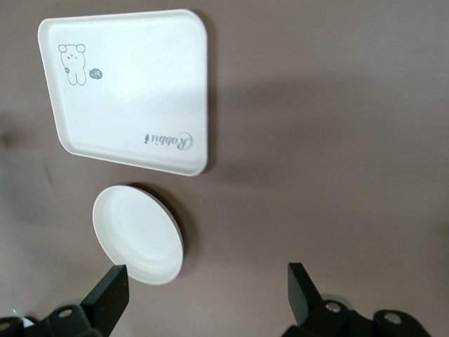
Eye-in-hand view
Input: Are my fingertips within 0.9 m of the plate seen at (x=137, y=233)? Write 1 for yes and 0 for no.
Output: 1
